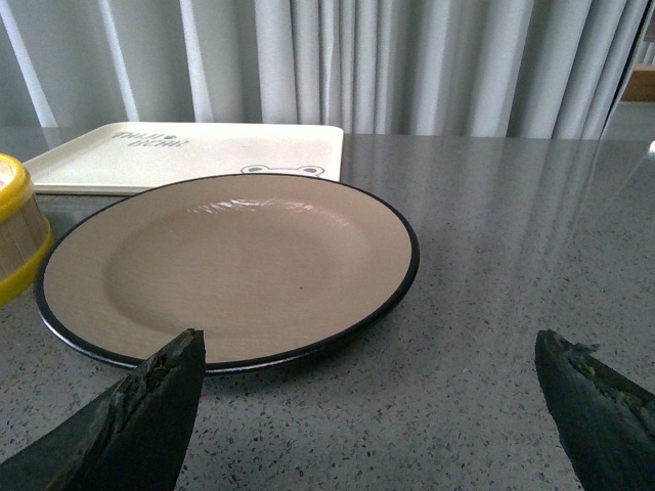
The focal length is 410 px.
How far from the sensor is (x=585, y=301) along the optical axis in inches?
11.16

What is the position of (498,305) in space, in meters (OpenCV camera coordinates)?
(0.117, 0.038, 0.278)

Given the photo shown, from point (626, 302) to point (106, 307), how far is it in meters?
0.333

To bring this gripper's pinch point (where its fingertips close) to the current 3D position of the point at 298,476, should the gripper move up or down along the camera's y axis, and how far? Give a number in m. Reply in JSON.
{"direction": "down", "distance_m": 0.073}

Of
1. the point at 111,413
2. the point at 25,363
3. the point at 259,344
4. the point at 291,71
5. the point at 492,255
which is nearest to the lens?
the point at 111,413

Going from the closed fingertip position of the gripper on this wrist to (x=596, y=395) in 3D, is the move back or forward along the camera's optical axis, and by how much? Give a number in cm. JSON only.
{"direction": "back", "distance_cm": 2.2}

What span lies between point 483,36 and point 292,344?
1.997ft

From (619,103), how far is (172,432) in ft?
2.585

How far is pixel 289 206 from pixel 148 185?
0.711ft

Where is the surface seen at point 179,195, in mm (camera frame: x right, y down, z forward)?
(-117, -43, 322)

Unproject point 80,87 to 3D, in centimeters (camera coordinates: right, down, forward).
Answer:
(-41.8, -27.6, 68.2)

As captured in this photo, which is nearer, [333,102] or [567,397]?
[567,397]

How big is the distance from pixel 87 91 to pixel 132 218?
54.5cm

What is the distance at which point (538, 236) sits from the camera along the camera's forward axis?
0.368 meters

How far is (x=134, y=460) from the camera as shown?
7.1 cm

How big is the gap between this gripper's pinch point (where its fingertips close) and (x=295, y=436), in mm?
110

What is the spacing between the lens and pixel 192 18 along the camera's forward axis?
0.583 metres

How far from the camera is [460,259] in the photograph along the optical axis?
0.332 meters

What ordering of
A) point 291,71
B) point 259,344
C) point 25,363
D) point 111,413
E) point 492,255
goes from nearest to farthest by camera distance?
1. point 111,413
2. point 259,344
3. point 25,363
4. point 492,255
5. point 291,71

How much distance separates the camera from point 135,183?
1.522ft

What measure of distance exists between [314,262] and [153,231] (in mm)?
118

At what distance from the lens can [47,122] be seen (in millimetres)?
687

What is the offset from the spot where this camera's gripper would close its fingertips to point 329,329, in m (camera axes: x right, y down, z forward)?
(-0.007, 0.014, 0.089)

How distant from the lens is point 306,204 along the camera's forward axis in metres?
0.328

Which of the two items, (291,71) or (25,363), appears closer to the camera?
(25,363)

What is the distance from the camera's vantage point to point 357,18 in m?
0.571

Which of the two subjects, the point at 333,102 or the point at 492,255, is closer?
the point at 492,255
